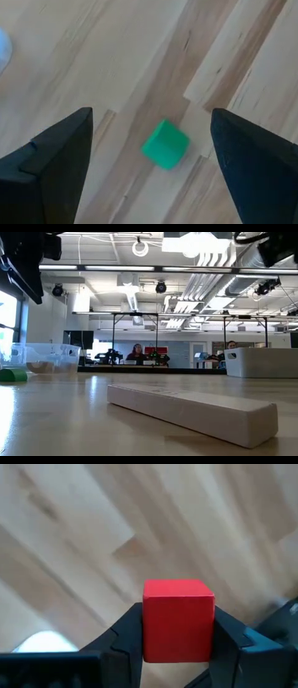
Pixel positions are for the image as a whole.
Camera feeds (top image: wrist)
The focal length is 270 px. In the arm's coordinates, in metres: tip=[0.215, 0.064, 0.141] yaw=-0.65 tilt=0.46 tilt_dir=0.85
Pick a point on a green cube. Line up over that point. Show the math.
Green cube: at (164, 145)
Spot straight below the gripper: (137, 112)
Gap right in the image ≈ 0.024 m
Gap up in the image ≈ -0.030 m
Image right, in the arm's axes = (cos(yaw), sin(yaw)) = (cos(-0.65), sin(-0.65)) = (0.796, -0.605)
Image up, in the arm's axes = (-sin(yaw), cos(yaw)) = (0.605, 0.796)
Move = gap right × image right + gap up × image up = 0.024 × (0.796, -0.605) + (-0.030) × (0.605, 0.796) = (0.001, -0.038) m
Target = tip + move = (0.215, 0.064) + (0.001, -0.038) = (0.216, 0.026) m
Length of the move = √(0.001² + (-0.038)²) = 0.038 m
Lined up already (within 0.02 m)? 0.038 ≥ 0.02, so no
